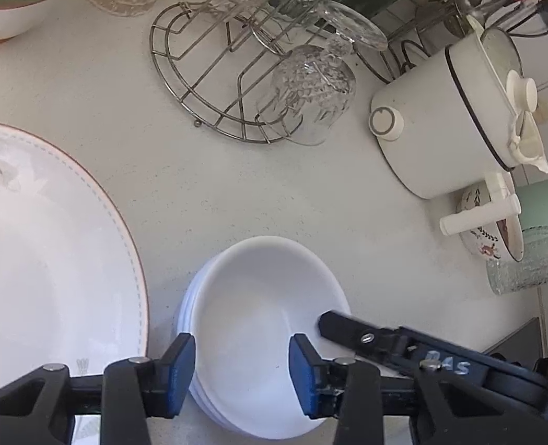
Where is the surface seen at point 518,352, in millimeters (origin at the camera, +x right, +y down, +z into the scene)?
(472, 234, 609)

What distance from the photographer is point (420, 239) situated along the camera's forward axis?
0.472m

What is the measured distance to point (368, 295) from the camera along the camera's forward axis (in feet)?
1.228

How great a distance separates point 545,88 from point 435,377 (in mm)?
1100

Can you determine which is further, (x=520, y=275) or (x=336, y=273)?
(x=520, y=275)

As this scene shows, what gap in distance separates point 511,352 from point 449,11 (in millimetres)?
568

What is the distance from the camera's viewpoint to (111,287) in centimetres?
18.2

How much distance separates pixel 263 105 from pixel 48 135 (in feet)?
0.654

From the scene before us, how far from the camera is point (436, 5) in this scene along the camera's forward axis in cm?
48.0

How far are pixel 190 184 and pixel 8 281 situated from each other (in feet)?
0.490

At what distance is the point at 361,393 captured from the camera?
8.3 centimetres

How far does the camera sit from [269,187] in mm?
334

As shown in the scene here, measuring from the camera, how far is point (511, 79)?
0.380 meters

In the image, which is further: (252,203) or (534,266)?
(534,266)

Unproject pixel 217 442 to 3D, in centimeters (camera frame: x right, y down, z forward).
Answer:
(-3.6, 14.6, 22.9)

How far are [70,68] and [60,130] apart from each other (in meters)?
0.056

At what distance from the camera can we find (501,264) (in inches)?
23.06

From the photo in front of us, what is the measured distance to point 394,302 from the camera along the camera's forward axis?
0.399 m

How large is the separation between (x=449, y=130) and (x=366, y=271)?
0.184 m

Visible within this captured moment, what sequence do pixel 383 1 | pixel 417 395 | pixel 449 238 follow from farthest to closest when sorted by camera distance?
1. pixel 449 238
2. pixel 383 1
3. pixel 417 395

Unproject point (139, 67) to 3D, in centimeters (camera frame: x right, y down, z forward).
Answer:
(-10.6, -12.8, 28.7)

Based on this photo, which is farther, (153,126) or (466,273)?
(466,273)

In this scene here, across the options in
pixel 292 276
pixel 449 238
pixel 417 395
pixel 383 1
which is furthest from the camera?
pixel 449 238
